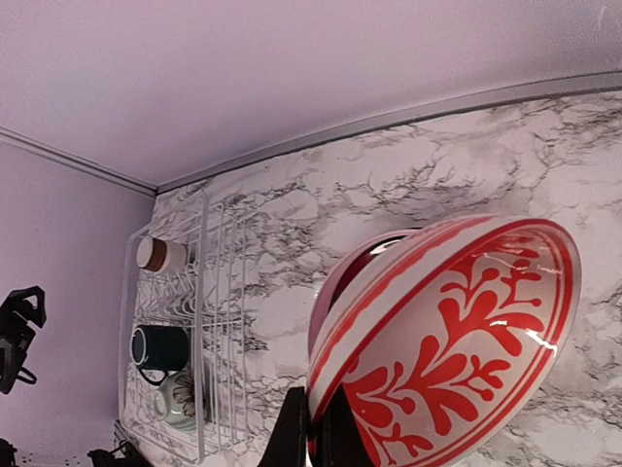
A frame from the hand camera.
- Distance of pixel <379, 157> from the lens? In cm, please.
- Approximately 44 centimeters.
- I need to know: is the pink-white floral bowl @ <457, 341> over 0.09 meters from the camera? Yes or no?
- Yes.
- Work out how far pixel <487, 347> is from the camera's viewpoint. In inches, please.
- Approximately 5 inches.
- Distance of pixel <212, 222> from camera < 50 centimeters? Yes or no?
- No.
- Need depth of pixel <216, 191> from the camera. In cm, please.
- Approximately 69 centimeters.
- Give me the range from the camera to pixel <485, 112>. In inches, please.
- Approximately 14 inches.
